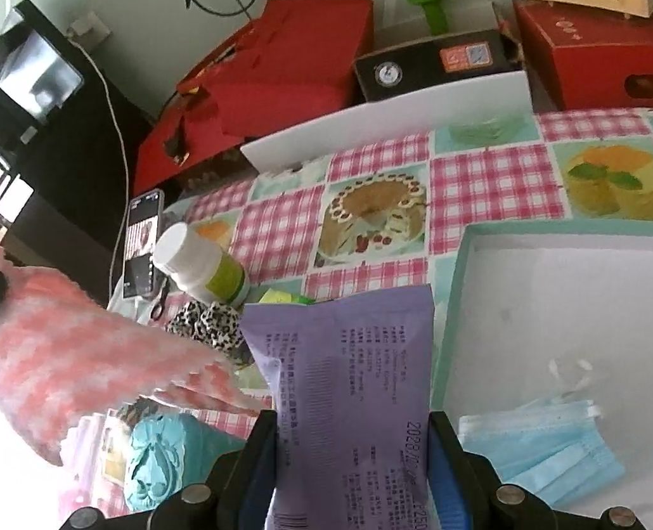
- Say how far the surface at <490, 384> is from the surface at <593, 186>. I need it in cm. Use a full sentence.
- The surface at <490, 384> and the surface at <593, 186> are 20.5 cm apart.
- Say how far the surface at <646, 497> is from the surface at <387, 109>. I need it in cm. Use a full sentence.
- The surface at <646, 497> and the surface at <387, 109> are 47.0 cm apart.
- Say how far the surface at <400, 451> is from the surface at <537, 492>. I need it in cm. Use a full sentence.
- The surface at <400, 451> and the surface at <537, 492> are 13.2 cm apart.
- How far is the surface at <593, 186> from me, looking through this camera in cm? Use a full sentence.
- The camera's distance to the surface at <593, 186> comes out to 28.3 cm.
